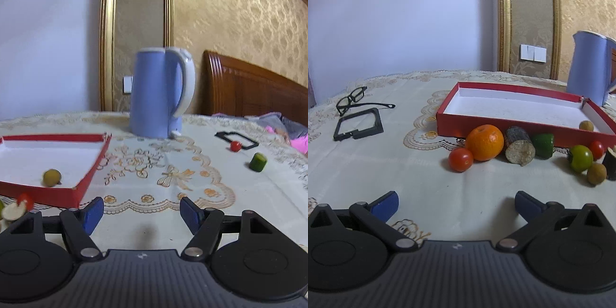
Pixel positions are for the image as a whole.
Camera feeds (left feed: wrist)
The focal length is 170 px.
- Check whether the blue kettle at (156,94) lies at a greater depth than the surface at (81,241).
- Yes
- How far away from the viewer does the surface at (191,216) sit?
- About 4.3 inches.
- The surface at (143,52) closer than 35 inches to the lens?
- Yes
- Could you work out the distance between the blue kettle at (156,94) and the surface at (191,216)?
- I'd say 14.1 inches.
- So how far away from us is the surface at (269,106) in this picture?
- Maybe 45.9 inches.
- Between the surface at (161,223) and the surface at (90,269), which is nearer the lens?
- The surface at (90,269), by the look of it.
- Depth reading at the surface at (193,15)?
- The depth is 34.3 inches.
